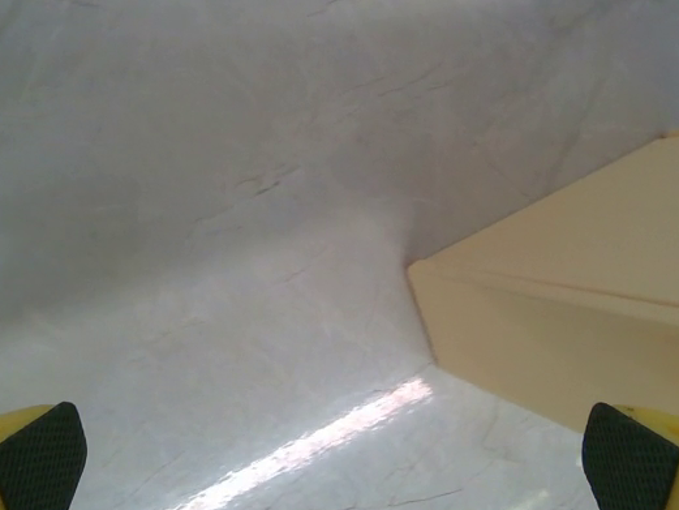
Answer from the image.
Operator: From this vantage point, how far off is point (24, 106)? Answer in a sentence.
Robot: Point (24, 106) sits 12.1 cm from the camera.
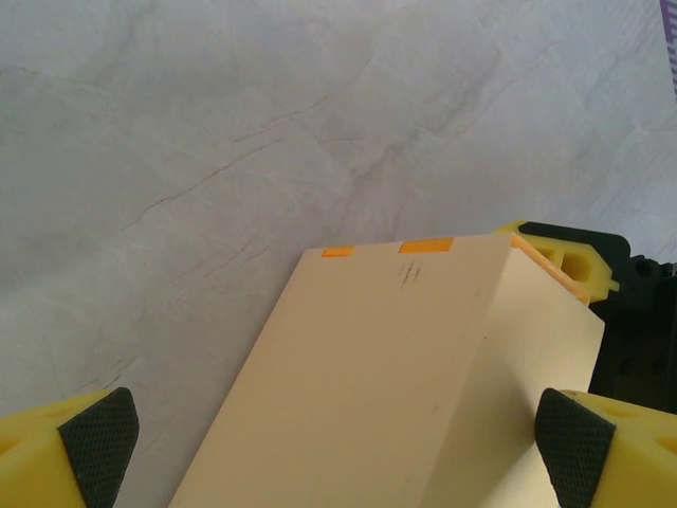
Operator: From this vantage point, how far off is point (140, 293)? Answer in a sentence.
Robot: Point (140, 293) sits 14.7 cm from the camera.
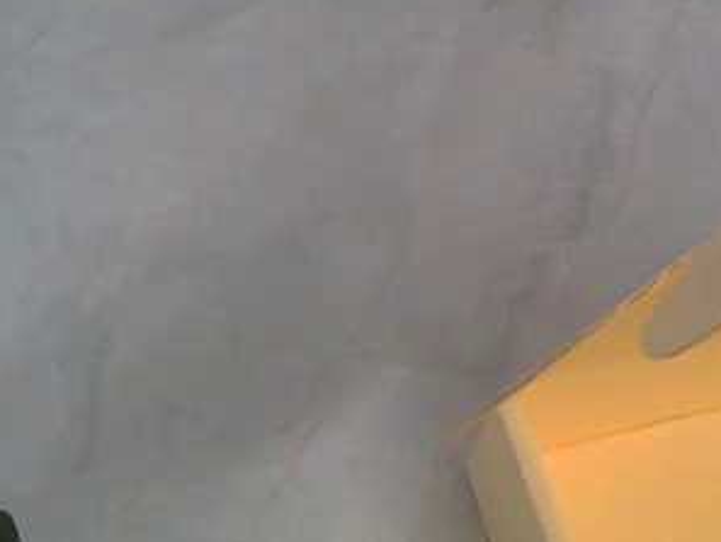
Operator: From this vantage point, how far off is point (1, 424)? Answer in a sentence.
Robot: Point (1, 424) sits 25.6 cm from the camera.
